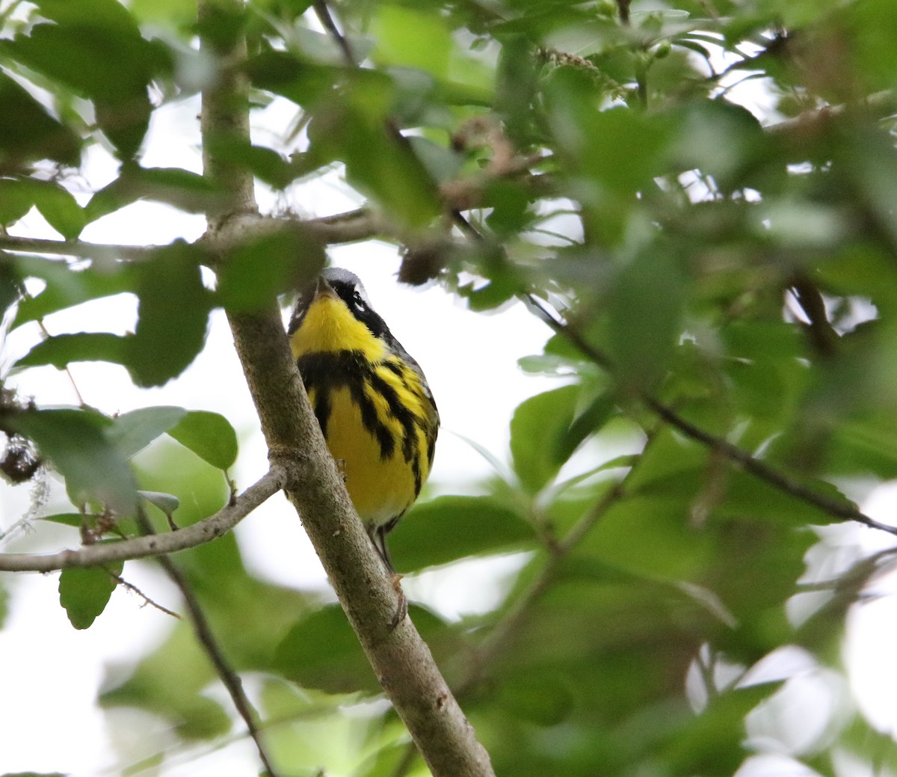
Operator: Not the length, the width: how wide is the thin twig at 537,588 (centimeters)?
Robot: 0.4 cm.
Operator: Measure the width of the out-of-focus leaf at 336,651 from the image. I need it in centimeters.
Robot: 2.8 cm.
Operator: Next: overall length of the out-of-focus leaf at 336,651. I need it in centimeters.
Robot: 5.4 cm.
